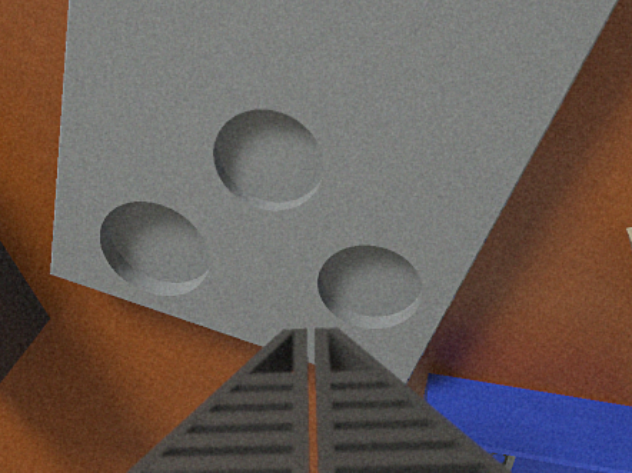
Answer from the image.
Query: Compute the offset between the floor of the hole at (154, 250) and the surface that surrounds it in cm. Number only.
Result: 0.5
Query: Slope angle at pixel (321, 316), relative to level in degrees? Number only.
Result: 1
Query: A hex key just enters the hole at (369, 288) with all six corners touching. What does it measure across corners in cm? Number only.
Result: 2.4
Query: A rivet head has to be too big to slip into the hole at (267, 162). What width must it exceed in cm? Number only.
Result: 2.4
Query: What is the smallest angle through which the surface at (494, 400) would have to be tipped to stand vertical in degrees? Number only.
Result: 0
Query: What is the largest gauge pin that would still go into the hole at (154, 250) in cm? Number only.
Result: 2.7
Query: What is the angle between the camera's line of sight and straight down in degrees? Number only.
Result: 35
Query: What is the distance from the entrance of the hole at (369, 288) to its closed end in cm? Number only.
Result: 0.4
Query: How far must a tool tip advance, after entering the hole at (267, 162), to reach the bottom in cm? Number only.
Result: 0.4
